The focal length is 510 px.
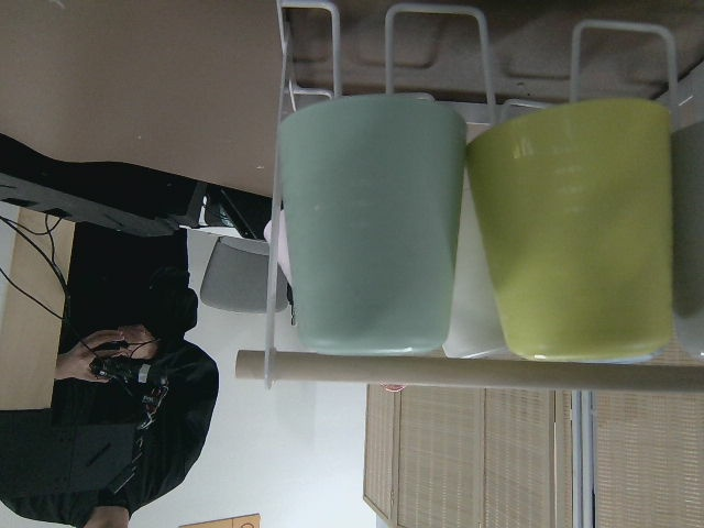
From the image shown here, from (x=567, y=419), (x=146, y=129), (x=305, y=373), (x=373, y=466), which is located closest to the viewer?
(x=305, y=373)

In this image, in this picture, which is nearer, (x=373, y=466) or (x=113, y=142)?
(x=113, y=142)

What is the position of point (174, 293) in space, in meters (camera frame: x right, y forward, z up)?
(-0.497, 1.428, -0.073)

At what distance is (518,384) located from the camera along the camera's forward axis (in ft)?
0.775

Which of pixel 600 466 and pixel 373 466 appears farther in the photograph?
pixel 373 466

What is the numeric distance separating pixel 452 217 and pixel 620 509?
129.4cm

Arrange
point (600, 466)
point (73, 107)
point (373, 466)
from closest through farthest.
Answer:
point (73, 107) < point (600, 466) < point (373, 466)

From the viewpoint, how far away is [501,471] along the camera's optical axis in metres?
1.550

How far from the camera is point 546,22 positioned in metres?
0.251

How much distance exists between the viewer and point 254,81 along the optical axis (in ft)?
1.049

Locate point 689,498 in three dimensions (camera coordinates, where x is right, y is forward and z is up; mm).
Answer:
(702, 1059, -484)

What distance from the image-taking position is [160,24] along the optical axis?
265 mm

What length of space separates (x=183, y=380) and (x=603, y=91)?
1378 millimetres

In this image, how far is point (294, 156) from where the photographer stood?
181 mm

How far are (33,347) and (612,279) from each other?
999 millimetres

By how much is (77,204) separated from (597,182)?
0.488 m

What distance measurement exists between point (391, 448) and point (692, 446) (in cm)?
114.4

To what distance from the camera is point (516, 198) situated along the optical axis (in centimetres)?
18.0

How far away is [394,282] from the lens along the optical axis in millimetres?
167

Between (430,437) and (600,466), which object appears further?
(430,437)

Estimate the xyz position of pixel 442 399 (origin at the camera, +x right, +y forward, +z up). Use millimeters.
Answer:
(318, 1806, -469)

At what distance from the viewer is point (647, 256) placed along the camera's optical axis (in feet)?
0.550

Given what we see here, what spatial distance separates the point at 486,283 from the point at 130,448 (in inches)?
37.15
